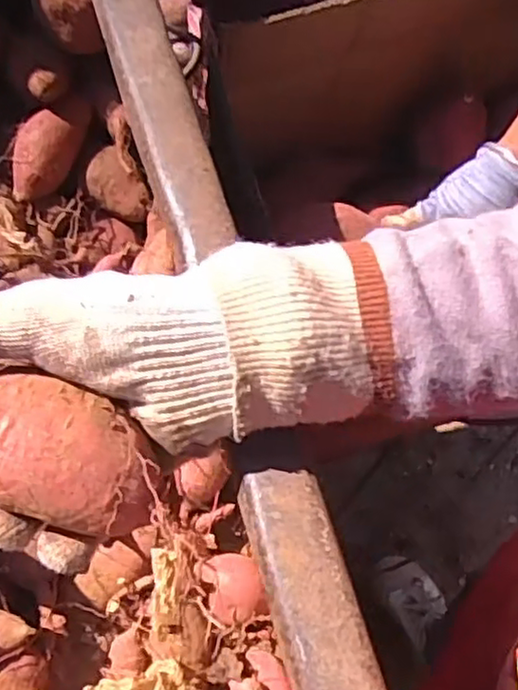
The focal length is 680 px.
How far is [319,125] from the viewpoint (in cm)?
61.4

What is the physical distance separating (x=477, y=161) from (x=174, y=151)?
0.290 meters

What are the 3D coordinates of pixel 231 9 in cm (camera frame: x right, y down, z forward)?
(-2.7, -32.0, 68.8)

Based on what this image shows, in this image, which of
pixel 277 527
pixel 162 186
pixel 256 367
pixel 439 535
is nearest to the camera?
pixel 256 367

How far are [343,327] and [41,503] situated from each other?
0.405ft

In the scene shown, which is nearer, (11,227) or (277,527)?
(277,527)

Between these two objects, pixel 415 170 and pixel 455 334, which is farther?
pixel 415 170

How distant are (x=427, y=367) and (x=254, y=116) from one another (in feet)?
1.304

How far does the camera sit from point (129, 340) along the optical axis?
0.772ft

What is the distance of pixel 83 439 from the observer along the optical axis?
0.768ft

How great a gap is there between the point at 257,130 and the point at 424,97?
0.148 m

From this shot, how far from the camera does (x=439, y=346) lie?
0.251 m

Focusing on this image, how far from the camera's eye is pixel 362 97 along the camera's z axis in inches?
23.64

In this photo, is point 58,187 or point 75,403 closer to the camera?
point 75,403

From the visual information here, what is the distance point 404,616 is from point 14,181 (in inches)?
34.47

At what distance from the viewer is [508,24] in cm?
58.1

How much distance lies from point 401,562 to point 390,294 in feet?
3.302

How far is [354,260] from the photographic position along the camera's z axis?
258 millimetres

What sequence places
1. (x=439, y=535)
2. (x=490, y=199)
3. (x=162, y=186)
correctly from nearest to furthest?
(x=162, y=186) → (x=490, y=199) → (x=439, y=535)

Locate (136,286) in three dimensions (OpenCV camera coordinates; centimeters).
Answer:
(-4.4, -2.0, 24.3)

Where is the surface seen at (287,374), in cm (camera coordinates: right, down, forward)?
(1.0, 1.1, 23.9)

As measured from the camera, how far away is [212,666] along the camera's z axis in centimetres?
51.2

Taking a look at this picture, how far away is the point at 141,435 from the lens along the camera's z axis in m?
0.252
